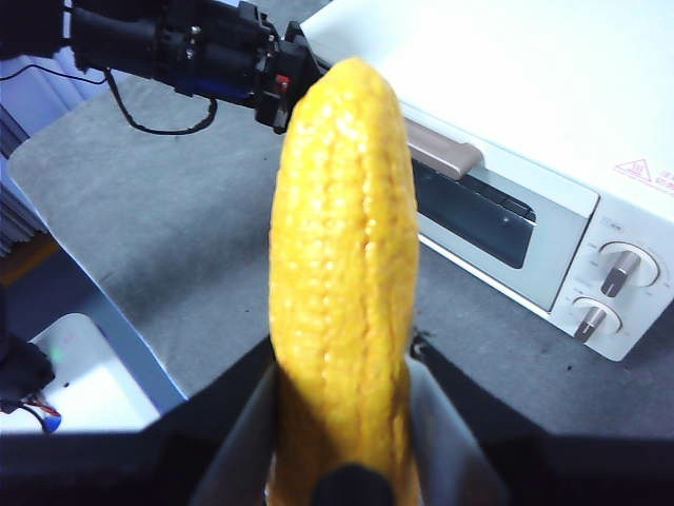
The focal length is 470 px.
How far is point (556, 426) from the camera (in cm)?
40.3
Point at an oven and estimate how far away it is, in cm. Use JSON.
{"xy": [548, 136], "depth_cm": 31.4}
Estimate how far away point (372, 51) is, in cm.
39.5
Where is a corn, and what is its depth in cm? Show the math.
Position in the image: (343, 274)
Edge pixels: (270, 281), (415, 281)
Size in pixels = 415 - 270 = 145 px
Real size ≈ 3.3 cm
Distance = focal length * real size / size in pixels = 470 * 3.3 / 145 = 10.7 cm
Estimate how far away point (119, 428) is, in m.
0.453
